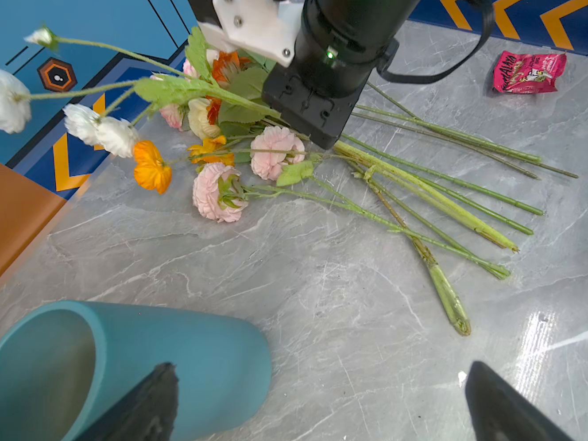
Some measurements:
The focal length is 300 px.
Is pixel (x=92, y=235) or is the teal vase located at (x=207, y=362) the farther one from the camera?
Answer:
Pixel (x=92, y=235) is farther.
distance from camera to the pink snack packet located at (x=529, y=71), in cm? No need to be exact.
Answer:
I'd say 38 centimetres.
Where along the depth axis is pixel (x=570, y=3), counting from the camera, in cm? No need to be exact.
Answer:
I'd say 40 centimetres.
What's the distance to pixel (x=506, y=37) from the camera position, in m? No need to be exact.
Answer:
The camera is 0.49 metres from pixel (x=506, y=37).
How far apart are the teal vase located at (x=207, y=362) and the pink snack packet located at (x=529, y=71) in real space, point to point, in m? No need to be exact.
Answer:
It comes to 0.51 metres.
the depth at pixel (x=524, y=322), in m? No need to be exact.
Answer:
That's 0.29 metres.
